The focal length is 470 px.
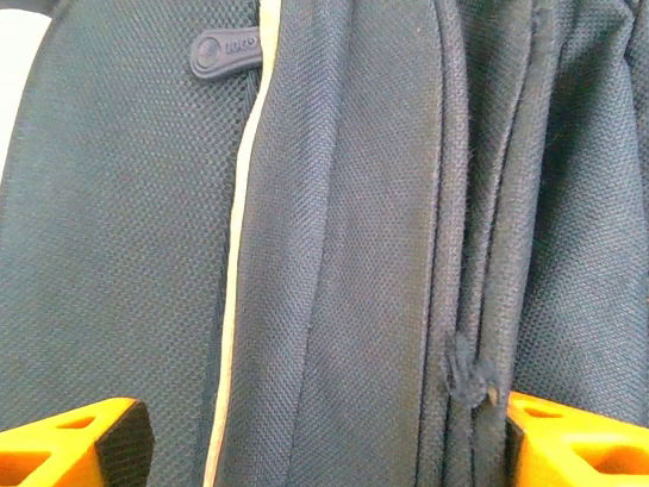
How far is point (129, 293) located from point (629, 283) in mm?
119

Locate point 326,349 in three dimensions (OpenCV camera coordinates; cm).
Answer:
(0.0, 2.2, 9.6)

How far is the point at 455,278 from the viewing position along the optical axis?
80mm

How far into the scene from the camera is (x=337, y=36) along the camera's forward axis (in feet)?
0.334

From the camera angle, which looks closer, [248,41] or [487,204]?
[487,204]

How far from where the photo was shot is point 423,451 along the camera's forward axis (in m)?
0.078

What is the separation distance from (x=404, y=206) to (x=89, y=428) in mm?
67

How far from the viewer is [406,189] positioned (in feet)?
0.291

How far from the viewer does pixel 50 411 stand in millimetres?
138

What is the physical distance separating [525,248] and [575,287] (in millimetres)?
22

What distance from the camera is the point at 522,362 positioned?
0.302 feet

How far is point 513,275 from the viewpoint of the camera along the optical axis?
0.076 m

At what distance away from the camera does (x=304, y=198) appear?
0.099 m

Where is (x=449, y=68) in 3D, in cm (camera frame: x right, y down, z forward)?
(2.3, -3.2, 8.6)

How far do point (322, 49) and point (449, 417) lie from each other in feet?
0.255

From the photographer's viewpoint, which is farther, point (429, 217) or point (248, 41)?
point (248, 41)

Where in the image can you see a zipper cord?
(466, 374)
